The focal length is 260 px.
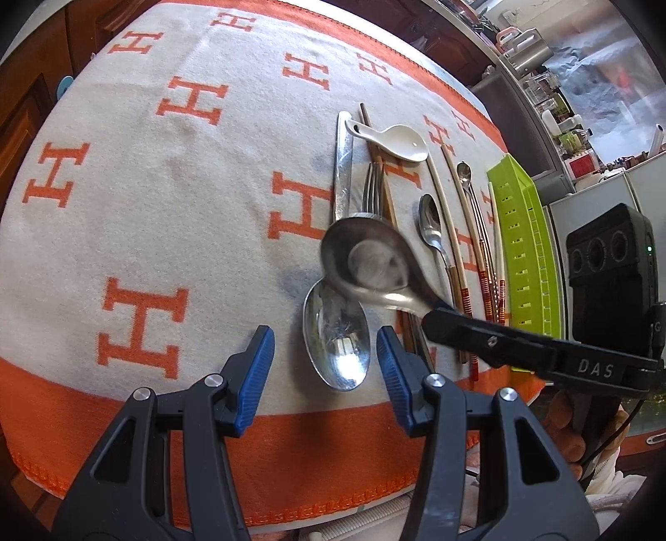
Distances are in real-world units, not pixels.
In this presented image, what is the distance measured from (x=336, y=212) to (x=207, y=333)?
0.349 feet

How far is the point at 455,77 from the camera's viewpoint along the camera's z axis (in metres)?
0.846

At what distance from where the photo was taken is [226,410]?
0.219ft

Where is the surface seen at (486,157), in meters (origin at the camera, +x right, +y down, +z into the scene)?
(0.258, -0.167, 0.328)

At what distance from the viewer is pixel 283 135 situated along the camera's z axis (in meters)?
0.160

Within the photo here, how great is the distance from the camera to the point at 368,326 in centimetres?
14.2

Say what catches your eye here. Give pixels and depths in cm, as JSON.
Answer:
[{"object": "green slotted tray", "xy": [520, 250], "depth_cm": 25.1}]

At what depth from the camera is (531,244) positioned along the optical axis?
23.6 cm

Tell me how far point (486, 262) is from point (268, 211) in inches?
8.81

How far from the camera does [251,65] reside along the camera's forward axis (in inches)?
6.39

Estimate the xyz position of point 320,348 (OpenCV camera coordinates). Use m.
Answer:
(-0.003, 0.044, 0.124)

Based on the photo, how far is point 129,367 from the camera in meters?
0.089

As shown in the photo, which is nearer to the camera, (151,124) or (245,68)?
(151,124)

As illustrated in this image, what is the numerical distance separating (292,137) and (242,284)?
107mm

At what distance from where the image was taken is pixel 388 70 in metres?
0.258

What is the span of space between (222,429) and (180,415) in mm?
15

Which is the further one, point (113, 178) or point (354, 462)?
point (354, 462)
